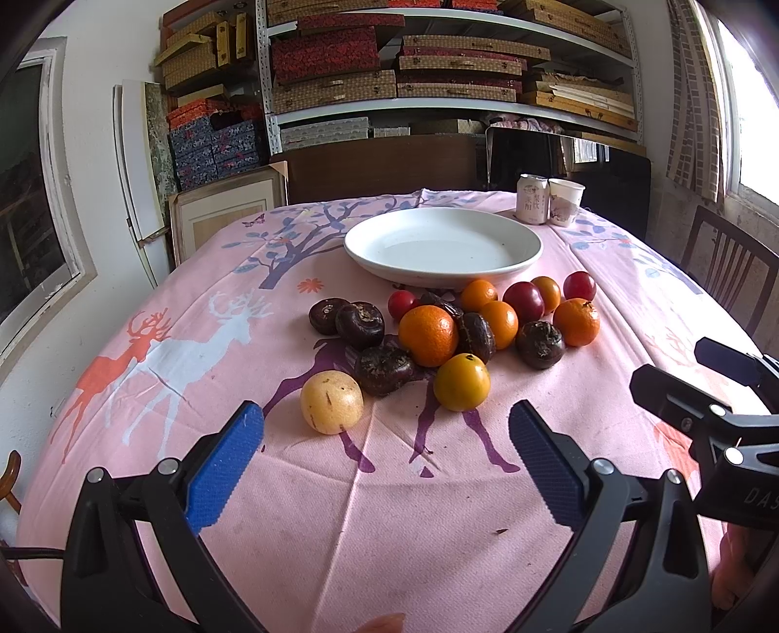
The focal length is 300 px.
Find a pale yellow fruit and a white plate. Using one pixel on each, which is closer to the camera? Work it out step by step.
Pale yellow fruit: at (331, 396), depth: about 17.5 cm
White plate: at (428, 247), depth: about 40.7 cm
Comparison: 17.5 < 40.7
Answer: pale yellow fruit
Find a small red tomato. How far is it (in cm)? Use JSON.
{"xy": [577, 287], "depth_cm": 26.4}
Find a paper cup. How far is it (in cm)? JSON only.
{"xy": [566, 194], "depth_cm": 44.1}
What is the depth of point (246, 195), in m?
1.146
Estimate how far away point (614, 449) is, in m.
0.140
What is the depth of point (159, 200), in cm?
110.8
